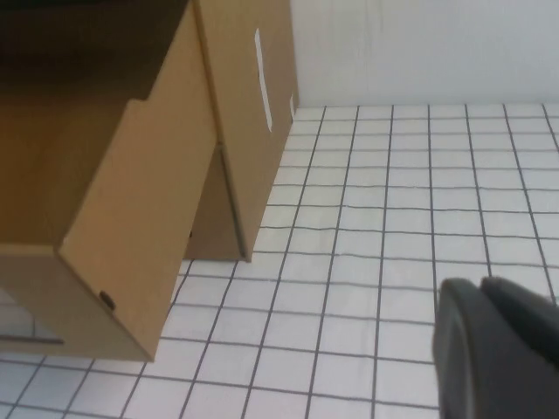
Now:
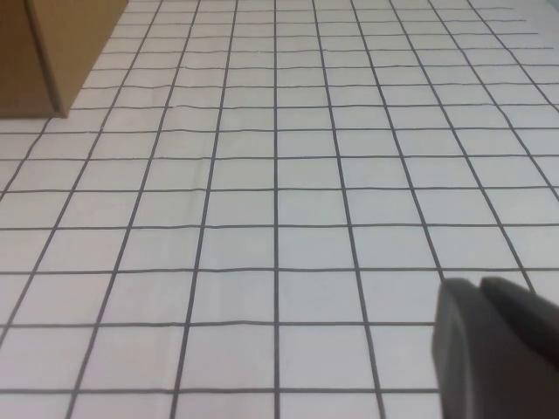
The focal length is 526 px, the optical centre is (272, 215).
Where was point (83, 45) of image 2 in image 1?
[262, 190]
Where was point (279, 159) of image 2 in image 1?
hidden
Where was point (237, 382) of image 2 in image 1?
out of view
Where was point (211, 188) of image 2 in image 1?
[378, 357]
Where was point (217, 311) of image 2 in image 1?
out of view
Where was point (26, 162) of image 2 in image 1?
[222, 310]
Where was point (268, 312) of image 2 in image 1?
out of view
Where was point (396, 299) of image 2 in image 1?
out of view
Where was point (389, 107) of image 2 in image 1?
[548, 269]
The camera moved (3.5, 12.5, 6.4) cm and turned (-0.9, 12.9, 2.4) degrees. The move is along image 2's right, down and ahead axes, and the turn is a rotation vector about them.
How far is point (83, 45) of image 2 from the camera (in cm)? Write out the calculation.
Same point in image 1: (262, 190)
Lens distortion: small
Corrected for the turn = (262, 190) rotated by (0.9, -12.9, -2.4) degrees = (140, 184)
Disparity in y = 184 - 45 = 139 px
Pixels from centre = 184 - 215 = -31 px
Depth = (focal length * move down - pixels from centre * move ahead) / disparity = (526 * 12.5 - (-31) * 6.4) / 139 = (6575 - (-198.4)) / 139 = 6773.4 / 139 = 48.7 cm
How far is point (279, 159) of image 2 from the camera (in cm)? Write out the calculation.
Same point in image 1: hidden, so can't triangulate
Depth by eye ≈ 39.8 cm
